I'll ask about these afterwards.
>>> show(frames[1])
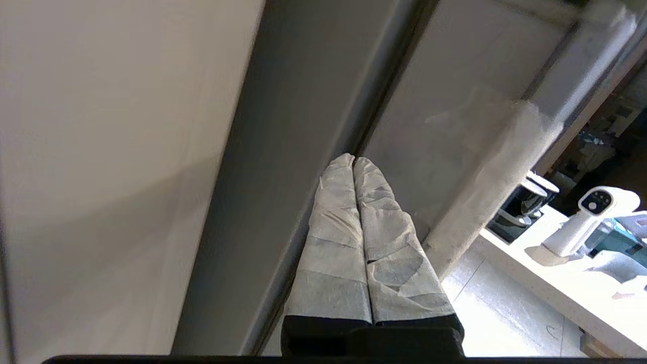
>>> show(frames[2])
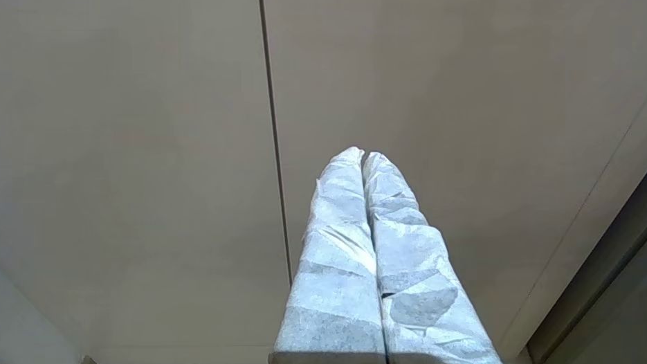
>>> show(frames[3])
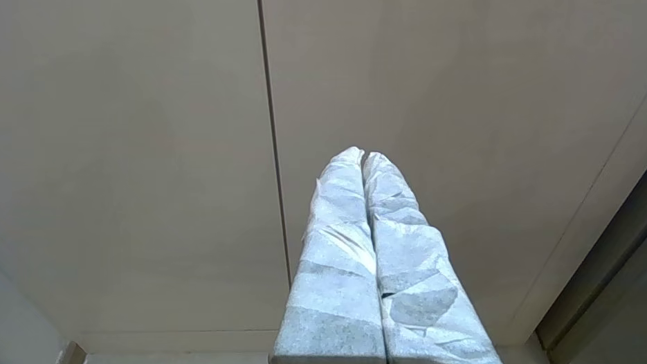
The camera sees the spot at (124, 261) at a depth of 0.800 meters.
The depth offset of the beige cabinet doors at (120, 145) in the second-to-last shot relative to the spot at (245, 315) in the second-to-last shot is -0.342 meters.
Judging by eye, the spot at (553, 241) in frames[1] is 0.592 meters from the camera.
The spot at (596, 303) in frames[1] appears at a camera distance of 0.565 meters.
